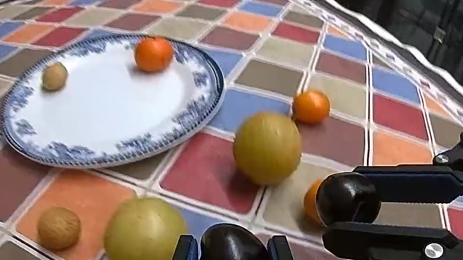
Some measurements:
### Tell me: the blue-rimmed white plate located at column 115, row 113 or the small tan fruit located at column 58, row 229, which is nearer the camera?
small tan fruit

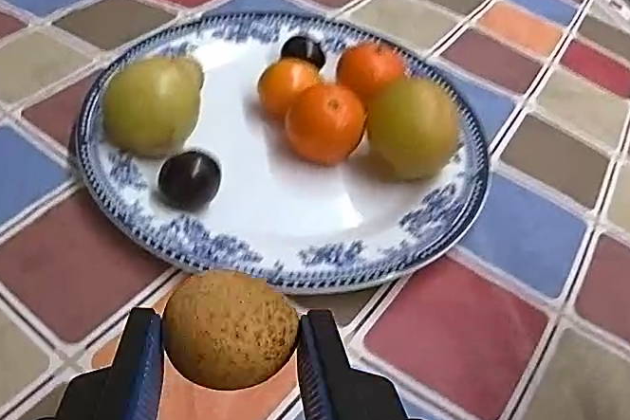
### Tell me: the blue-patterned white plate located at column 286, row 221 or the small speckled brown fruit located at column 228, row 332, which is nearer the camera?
small speckled brown fruit

